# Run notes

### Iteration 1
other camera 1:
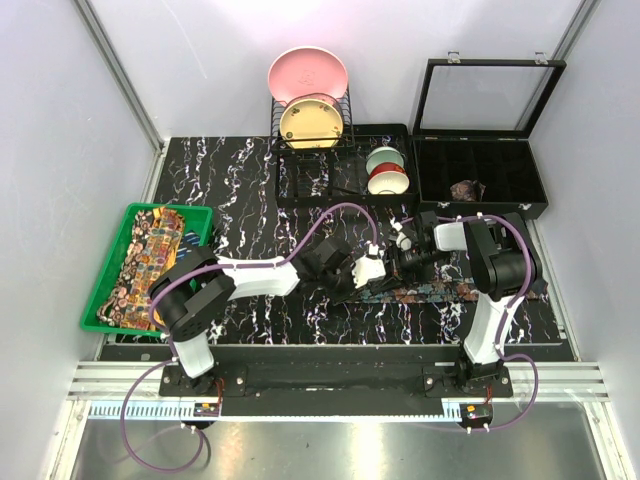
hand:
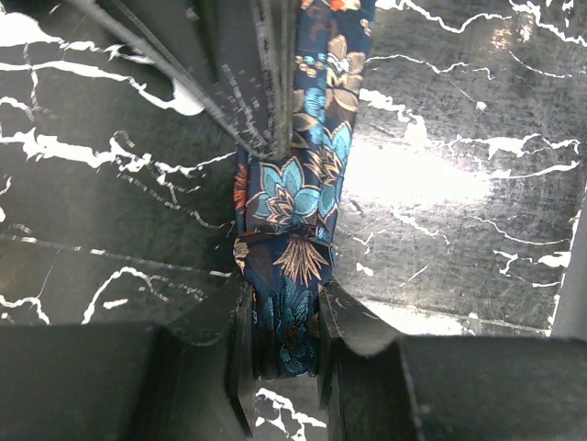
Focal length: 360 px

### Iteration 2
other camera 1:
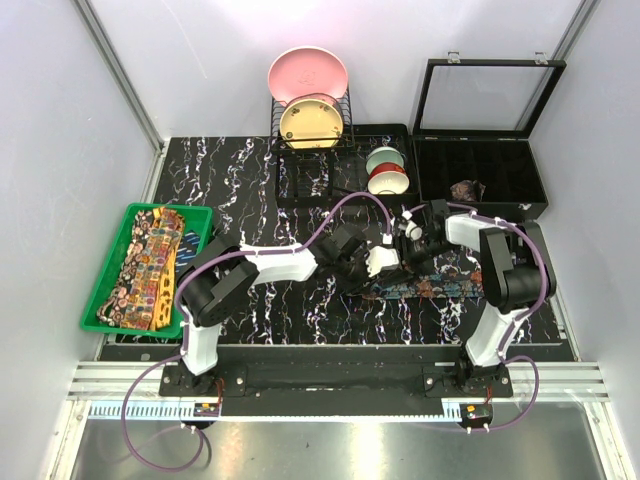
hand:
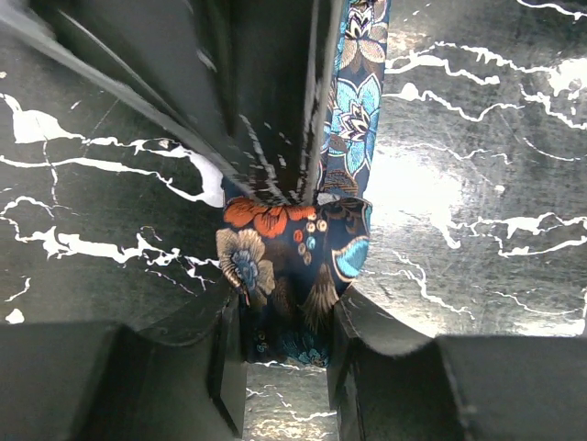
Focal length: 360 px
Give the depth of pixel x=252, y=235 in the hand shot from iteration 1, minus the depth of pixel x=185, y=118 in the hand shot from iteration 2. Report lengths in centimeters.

3.9 cm.

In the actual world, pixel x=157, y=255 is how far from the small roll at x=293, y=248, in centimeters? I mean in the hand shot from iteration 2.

Approximately 8.1 cm.

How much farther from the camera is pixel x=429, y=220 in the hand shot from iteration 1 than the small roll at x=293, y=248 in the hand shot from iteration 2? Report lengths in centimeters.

6.2 cm.

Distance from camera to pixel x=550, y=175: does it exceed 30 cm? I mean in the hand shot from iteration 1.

No.

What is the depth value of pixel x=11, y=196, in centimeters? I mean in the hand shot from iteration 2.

Approximately 14.5 cm.

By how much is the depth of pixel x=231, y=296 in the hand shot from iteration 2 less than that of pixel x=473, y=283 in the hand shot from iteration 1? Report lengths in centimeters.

5.9 cm.

